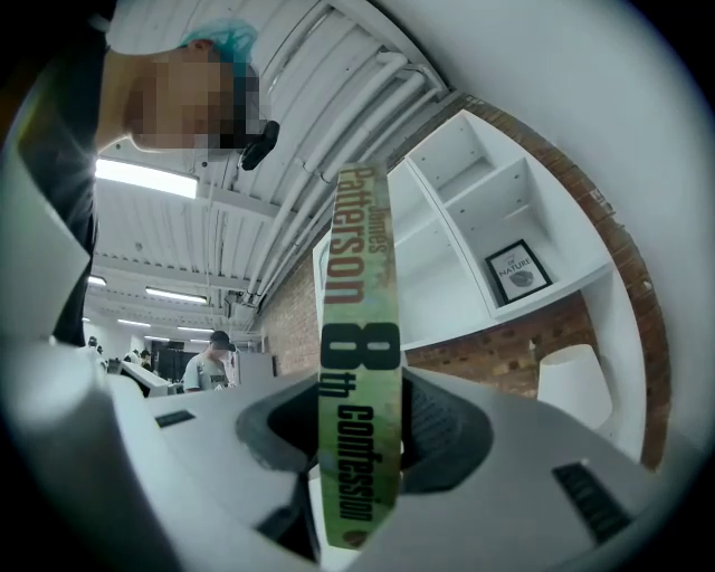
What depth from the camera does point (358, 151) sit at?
1028 mm

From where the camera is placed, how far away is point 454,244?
39.9 centimetres

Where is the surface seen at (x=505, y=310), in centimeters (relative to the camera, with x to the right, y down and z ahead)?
(29.8, 5.3, 28.3)

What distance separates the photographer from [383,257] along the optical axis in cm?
9.8

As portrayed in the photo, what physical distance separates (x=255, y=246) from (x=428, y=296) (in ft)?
7.979

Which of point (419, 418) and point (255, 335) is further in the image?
point (255, 335)

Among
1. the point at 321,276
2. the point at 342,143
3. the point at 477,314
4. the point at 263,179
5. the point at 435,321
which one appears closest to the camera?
the point at 477,314

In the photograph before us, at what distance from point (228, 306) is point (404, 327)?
395.1cm

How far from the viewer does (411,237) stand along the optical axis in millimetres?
510

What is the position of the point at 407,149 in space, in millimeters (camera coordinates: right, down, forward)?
(323, -939, 965)

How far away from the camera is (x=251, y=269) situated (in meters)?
2.677

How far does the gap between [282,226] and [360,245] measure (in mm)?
1677

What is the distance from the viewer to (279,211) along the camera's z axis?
1.352 metres

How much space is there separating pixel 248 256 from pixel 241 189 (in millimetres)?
1209

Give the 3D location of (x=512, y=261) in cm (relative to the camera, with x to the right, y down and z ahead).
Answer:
(49.0, -7.2, 43.5)

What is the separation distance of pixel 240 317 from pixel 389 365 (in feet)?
16.237

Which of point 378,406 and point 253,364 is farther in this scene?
point 253,364

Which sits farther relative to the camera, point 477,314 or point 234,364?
point 234,364

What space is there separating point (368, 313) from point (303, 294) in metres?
1.810

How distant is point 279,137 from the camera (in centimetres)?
107.2

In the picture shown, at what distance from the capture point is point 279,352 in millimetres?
2177

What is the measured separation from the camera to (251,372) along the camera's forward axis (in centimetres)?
200.1

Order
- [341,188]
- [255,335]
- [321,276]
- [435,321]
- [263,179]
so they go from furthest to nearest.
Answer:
[255,335], [263,179], [321,276], [435,321], [341,188]
